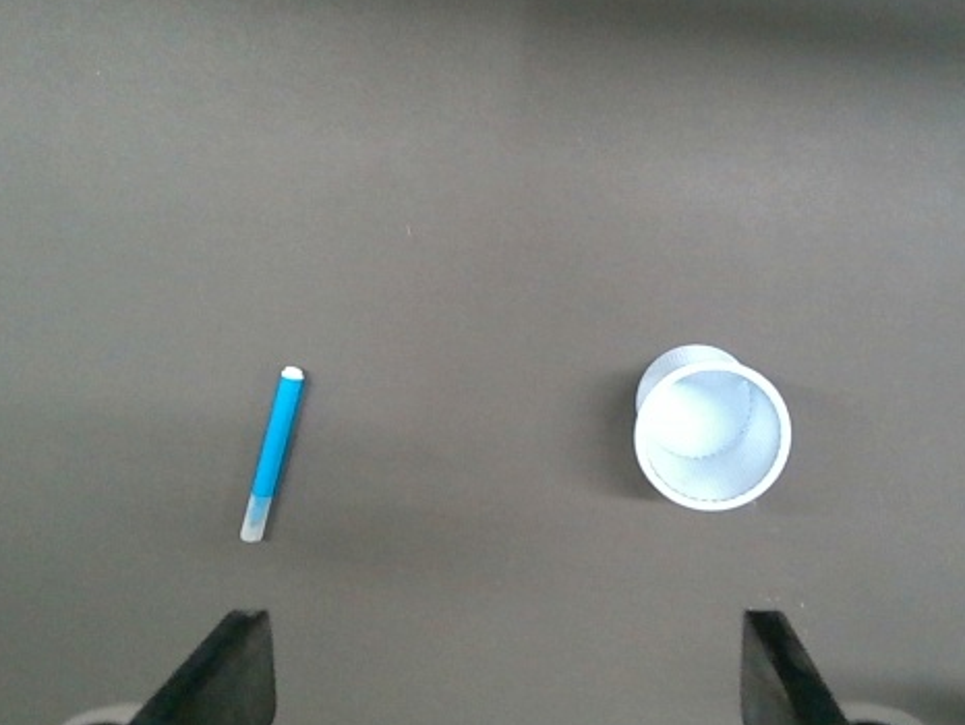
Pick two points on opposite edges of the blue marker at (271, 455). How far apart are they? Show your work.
Real span ≈ 13.7 cm
Endpoints: (248, 541), (295, 367)
Apparent span = √((295 - 248)² + (541 - 367)²) = 180 px
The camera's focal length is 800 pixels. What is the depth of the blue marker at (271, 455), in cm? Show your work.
Depth = focal length × real span / apparent span = 800 × 13.7 / 180 = 60.9 cm
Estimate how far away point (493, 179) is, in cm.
54.3
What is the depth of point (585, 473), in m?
0.570
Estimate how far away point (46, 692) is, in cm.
62.2
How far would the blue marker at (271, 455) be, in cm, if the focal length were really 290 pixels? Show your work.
Depth = focal length × real span / apparent span = 290 × 13.7 / 180 = 22.1 cm
